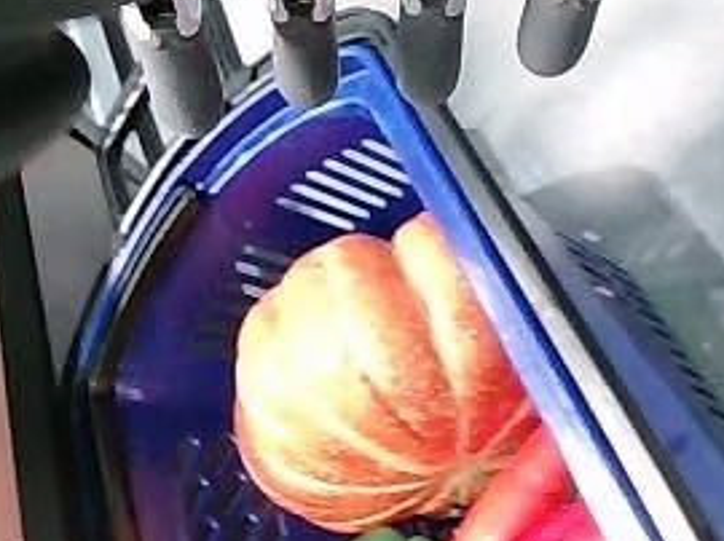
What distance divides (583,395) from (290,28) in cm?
18.9

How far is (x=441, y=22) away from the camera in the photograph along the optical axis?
154mm

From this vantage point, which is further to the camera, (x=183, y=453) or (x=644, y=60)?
(x=644, y=60)

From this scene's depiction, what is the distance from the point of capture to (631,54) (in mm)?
771

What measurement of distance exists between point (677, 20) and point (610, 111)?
0.092 meters

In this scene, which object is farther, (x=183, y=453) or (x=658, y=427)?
(x=183, y=453)

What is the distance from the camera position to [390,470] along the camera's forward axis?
0.468 meters

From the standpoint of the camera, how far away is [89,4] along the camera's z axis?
63mm

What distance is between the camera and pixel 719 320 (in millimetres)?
661

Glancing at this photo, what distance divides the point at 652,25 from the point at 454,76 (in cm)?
66.3

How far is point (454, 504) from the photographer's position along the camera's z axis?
51.2 centimetres

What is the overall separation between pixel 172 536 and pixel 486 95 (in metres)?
0.562

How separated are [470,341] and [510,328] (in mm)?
125

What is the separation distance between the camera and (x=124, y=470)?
508 millimetres

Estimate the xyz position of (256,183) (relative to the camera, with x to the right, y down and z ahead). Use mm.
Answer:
(-63, -51, 504)

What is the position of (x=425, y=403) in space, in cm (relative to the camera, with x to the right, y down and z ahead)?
(3.3, 7.0, 44.4)

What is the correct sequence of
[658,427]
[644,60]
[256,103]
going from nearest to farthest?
[658,427] < [256,103] < [644,60]

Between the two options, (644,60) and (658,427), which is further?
(644,60)

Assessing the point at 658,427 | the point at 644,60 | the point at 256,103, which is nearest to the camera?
the point at 658,427

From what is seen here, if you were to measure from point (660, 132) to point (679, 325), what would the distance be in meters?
0.172

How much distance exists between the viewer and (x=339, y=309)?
449 mm

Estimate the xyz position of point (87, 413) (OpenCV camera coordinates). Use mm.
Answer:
(-167, 87, 517)

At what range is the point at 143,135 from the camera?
598mm
